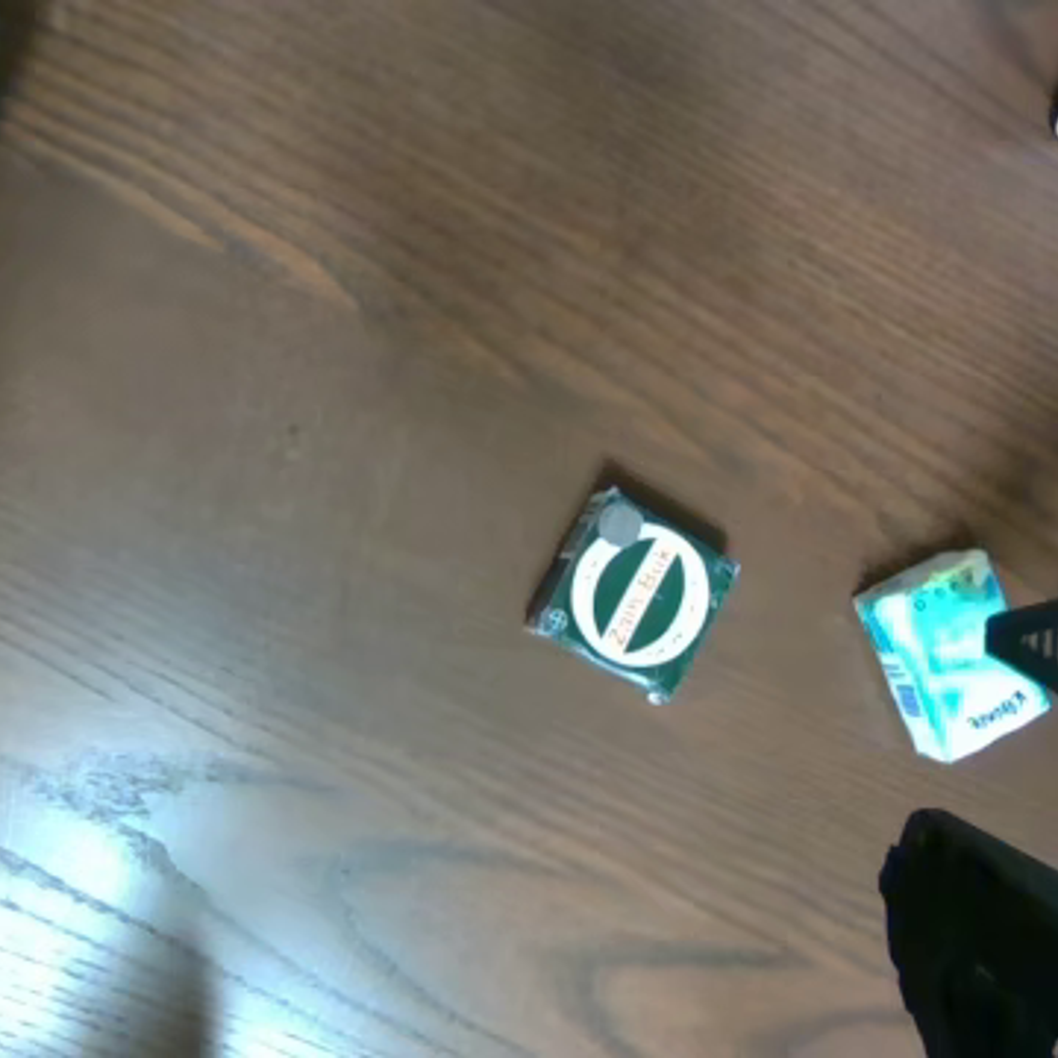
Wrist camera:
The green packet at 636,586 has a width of sixty-five millimetres.
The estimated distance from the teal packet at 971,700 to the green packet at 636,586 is one hundred forty-nine millimetres.
